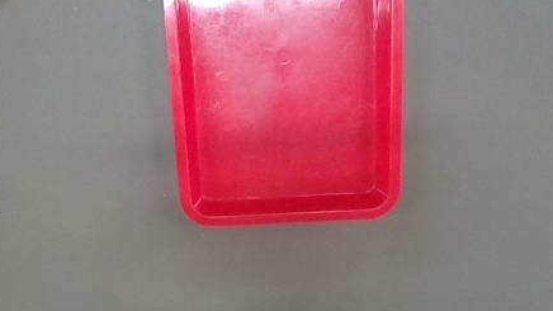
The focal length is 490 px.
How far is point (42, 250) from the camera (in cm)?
63.7
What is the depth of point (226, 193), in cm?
61.6
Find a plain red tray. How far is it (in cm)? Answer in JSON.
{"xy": [282, 74], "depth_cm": 58.4}
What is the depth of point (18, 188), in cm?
61.9
